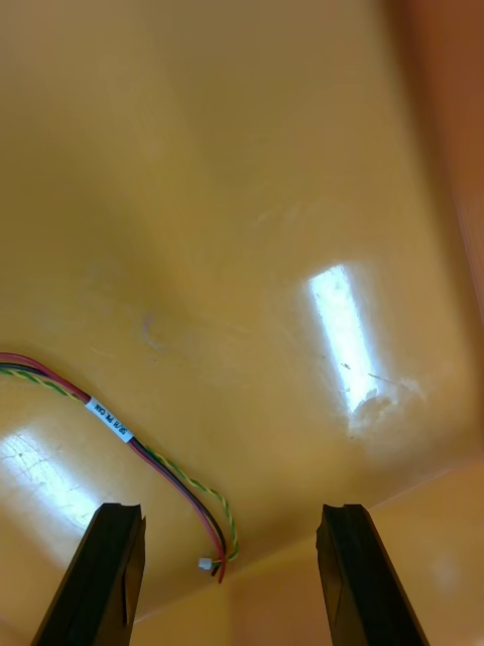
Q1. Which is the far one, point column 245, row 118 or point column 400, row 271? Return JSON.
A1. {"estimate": "point column 400, row 271"}

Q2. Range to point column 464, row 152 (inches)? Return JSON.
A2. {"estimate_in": 5.4}

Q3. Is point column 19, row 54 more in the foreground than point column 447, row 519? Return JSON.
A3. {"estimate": true}

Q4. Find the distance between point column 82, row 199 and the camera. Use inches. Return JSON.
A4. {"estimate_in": 5.2}

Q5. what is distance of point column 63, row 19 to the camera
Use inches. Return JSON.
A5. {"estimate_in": 4.5}

